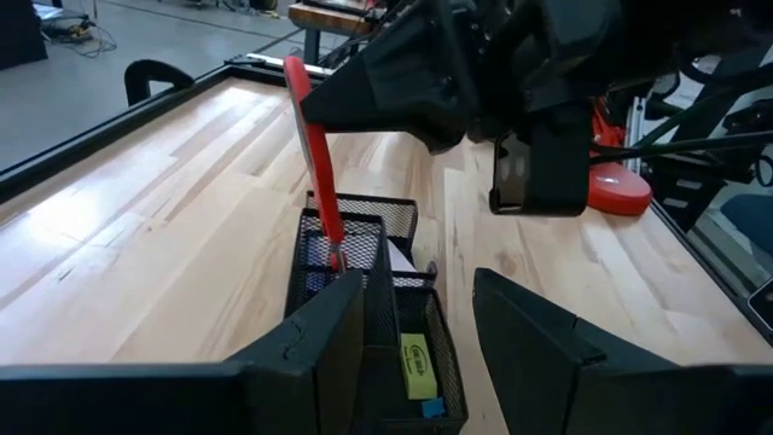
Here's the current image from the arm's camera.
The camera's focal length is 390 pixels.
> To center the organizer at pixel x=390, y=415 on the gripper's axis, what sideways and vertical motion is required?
0.9 centimetres to the left, 14.8 centimetres down.
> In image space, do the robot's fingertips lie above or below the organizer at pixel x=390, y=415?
Above.
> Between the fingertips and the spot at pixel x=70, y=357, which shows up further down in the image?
The spot at pixel x=70, y=357.
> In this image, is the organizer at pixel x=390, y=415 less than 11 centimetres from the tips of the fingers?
No.
